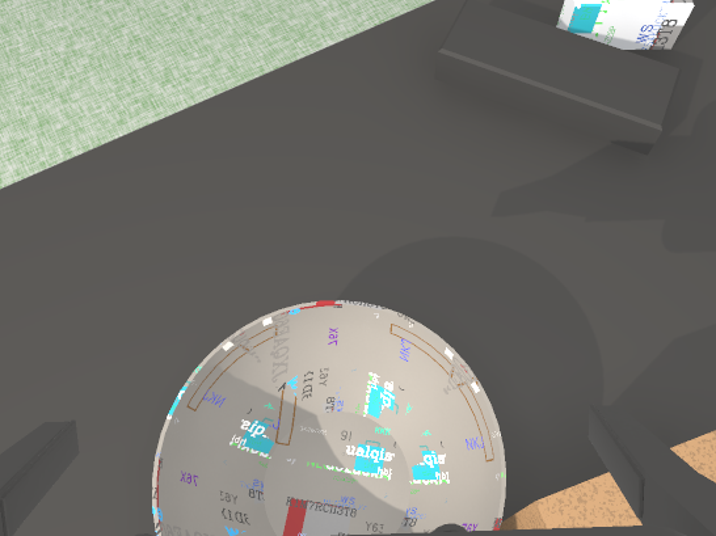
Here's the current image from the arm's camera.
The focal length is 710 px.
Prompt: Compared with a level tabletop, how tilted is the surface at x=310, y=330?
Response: 66 deg

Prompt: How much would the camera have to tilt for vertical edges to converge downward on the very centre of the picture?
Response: 25 deg

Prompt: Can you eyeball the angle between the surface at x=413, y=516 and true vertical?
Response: 42 deg

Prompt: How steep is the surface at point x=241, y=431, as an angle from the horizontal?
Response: 53 deg

